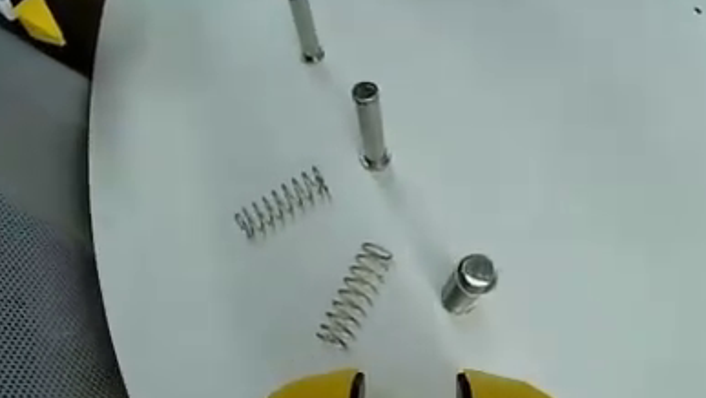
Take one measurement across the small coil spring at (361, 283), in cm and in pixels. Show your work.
Physical span ≈ 5.3 cm
Endpoints: (332, 343), (380, 247)
Span in the image = √((380 − 332)² + (343 − 247)²) = 107 px
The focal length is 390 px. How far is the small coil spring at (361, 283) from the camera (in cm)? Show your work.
Depth = focal length × physical span / span in the image = 390 × 5.3 / 107 = 19.3 cm
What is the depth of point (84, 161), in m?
0.235
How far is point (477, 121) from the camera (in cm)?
22.2
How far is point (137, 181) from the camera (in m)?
0.213
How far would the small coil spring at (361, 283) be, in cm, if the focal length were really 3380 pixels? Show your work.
Depth = focal length × physical span / span in the image = 3380 × 5.3 / 107 = 167.4 cm
